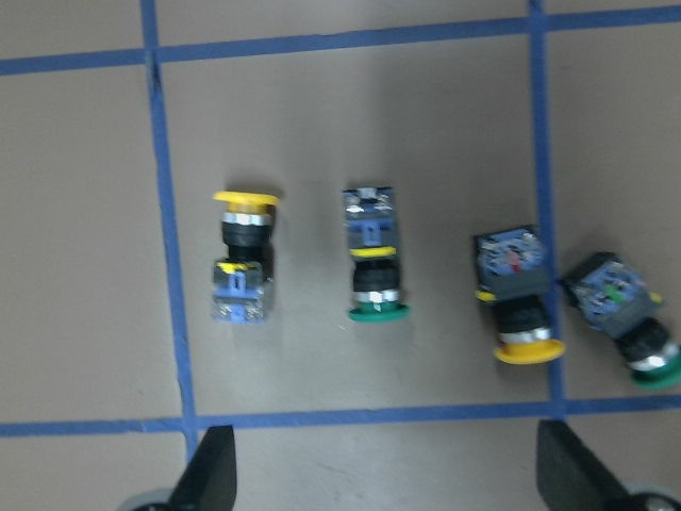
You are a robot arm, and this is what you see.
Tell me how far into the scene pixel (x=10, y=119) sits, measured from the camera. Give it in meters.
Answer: 0.320 meters
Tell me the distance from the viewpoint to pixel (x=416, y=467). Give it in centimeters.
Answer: 32.7 centimeters
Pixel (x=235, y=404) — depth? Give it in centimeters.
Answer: 32.9 centimeters
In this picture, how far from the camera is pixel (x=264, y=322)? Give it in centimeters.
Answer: 32.3 centimeters
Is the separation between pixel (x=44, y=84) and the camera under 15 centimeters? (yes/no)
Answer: no
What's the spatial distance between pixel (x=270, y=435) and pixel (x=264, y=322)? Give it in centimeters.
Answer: 7.8 centimeters
